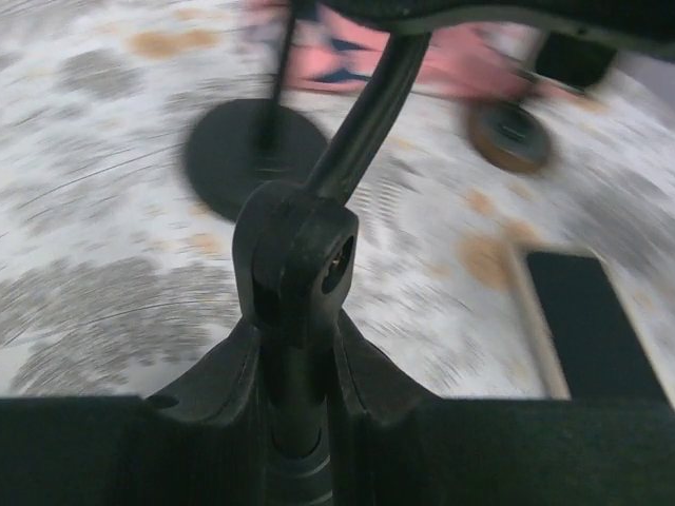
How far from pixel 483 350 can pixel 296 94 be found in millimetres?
250

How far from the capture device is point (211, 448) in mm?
59

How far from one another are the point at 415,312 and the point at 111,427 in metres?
0.259

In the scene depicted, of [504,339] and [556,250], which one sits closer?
[504,339]

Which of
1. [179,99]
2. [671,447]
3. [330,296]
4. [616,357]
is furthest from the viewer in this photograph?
[179,99]

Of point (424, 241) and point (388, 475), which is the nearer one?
point (388, 475)

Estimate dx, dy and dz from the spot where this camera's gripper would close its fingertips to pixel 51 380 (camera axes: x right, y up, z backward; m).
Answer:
(-0.126, -0.041, -0.059)

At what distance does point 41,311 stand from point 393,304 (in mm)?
198

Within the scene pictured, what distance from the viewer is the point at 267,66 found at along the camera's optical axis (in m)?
0.392

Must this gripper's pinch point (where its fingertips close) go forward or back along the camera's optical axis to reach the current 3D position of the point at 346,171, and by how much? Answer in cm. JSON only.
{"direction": "back", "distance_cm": 5.3}

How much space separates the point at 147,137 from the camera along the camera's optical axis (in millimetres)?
312

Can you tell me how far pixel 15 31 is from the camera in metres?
0.341

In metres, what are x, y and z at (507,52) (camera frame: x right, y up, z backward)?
(0.153, 0.181, -0.419)

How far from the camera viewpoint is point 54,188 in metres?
0.269

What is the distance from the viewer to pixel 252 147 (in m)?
0.305

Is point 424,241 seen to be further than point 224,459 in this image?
Yes

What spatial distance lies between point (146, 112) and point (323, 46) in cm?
15.1

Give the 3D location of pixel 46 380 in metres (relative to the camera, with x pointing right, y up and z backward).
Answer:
(-0.140, -0.061, -0.207)

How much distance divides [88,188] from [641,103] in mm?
572

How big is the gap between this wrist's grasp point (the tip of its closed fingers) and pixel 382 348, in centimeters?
12.8

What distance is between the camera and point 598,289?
0.322 metres

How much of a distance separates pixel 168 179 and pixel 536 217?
27.9 cm

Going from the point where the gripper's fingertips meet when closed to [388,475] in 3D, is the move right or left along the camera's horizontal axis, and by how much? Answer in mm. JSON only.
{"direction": "right", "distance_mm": 18}

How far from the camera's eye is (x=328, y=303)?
9.7cm

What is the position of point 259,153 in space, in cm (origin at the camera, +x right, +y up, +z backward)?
(-5.3, 6.7, -30.4)

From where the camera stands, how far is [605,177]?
1.391 ft

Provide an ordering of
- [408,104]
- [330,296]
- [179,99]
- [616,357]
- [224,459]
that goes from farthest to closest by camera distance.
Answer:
[408,104], [179,99], [616,357], [330,296], [224,459]
